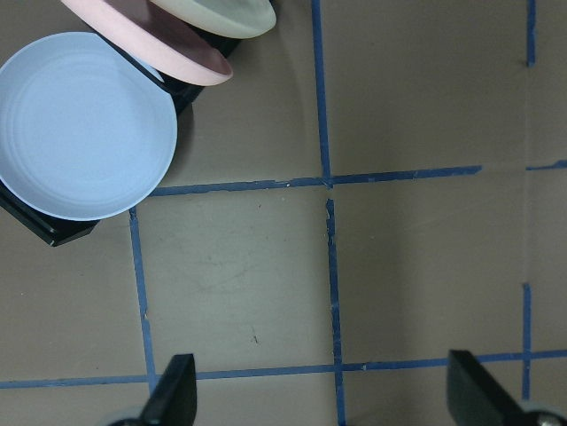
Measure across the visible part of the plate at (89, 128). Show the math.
Actual span: about 19.8 cm
Edges: (88, 33), (88, 219)
Span in the image = 219 - 33 = 186 px
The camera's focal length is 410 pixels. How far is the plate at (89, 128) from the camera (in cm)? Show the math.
Depth = focal length * actual span / span in the image = 410 * 19.8 / 186 = 43.6 cm
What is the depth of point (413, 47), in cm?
47.4
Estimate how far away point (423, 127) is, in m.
0.486
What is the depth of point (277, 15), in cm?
47.0
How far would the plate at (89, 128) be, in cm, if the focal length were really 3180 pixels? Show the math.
Depth = focal length * actual span / span in the image = 3180 * 19.8 / 186 = 338.5 cm
